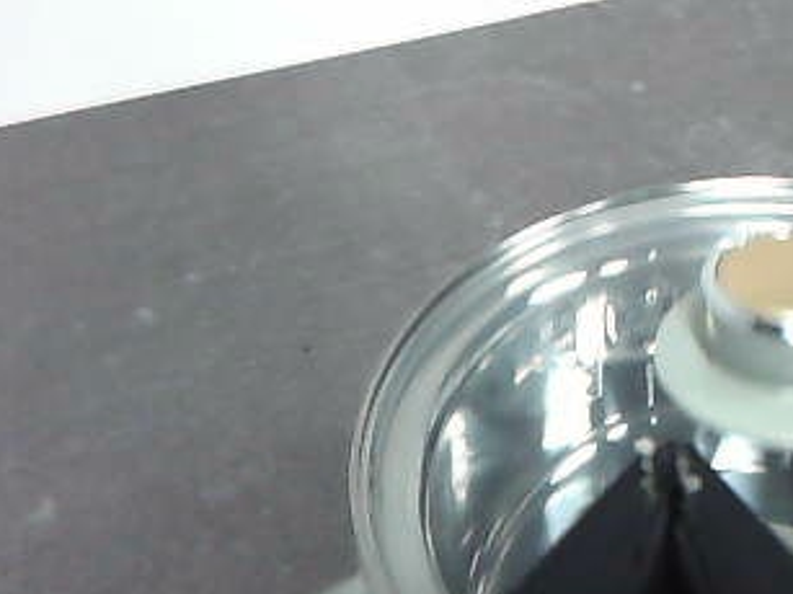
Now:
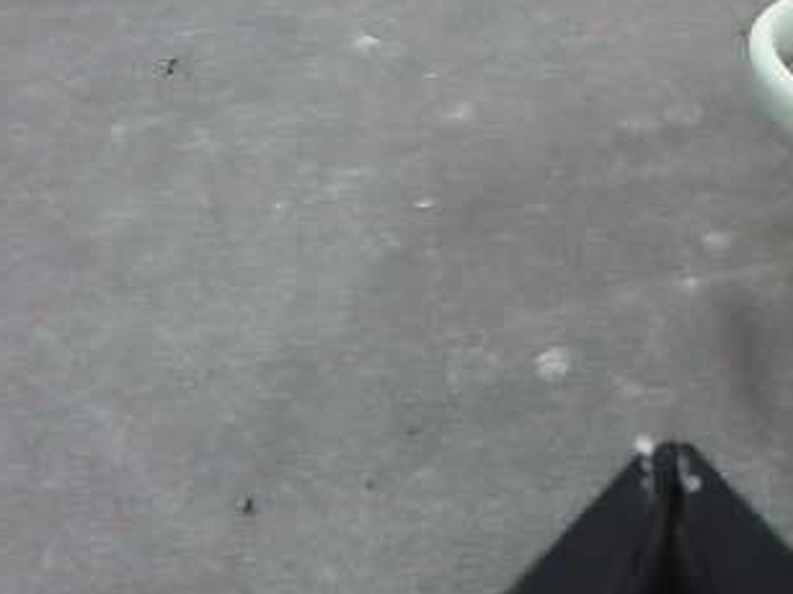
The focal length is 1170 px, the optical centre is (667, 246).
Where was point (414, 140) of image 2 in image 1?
[4, 559]
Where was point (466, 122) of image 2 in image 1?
[52, 524]
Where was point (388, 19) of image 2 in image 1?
out of view
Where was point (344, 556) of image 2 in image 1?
out of view
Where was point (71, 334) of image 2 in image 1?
out of view
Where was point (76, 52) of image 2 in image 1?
out of view
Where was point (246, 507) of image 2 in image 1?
out of view
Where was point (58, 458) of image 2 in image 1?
out of view
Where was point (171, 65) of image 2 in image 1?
out of view
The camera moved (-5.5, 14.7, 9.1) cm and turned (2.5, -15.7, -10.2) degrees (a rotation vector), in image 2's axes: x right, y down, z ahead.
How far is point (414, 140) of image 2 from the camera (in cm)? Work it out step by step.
In image 1: (4, 559)
Lens distortion: small
Corrected for the turn = (4, 559) rotated by (-2.5, 15.7, 10.2) degrees = (330, 493)
Parallax in y = 493 - 140 = 353 px
Pixels from centre = 493 - 246 = 247 px
Depth = (focal length * move down - pixels from centre * move ahead) / parallax = (1170 * 14.7 - 247 * 9.1) / 353 = (17199 - 2247.7) / 353 = 14951.3 / 353 = 42.4 cm
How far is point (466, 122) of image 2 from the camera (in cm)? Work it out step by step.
In image 1: (52, 524)
Lens distortion: small
Corrected for the turn = (52, 524) rotated by (-2.5, 15.7, 10.2) degrees = (374, 471)
Parallax in y = 471 - 122 = 349 px
Pixels from centre = 471 - 246 = 225 px
Depth = (focal length * move down - pixels from centre * move ahead) / parallax = (1170 * 14.7 - 225 * 9.1) / 349 = (17199 - 2047.5) / 349 = 15151.5 / 349 = 43.4 cm
